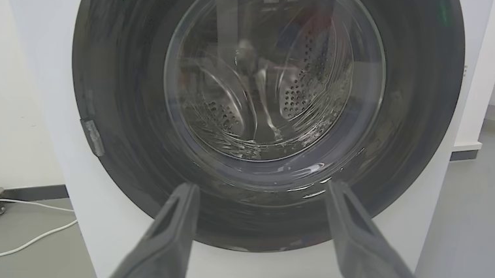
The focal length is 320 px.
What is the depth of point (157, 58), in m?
0.40
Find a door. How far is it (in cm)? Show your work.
Pixel: (123, 74)
Endpoints: (76, 97), (456, 97)
Size in the image = 456 − 76 = 380 px
Real size ≈ 48.8 cm
Distance = focal length × real size ÷ size in the image = 320 × 48.8 ÷ 380 = 41.1 cm
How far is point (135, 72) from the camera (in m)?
0.38
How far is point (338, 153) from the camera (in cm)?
52.1
